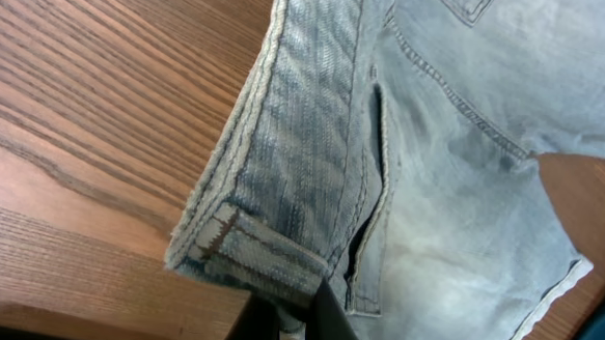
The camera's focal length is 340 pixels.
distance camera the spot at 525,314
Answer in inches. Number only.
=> 16.3
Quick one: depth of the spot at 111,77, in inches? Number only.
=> 8.3
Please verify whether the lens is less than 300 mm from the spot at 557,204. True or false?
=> False.
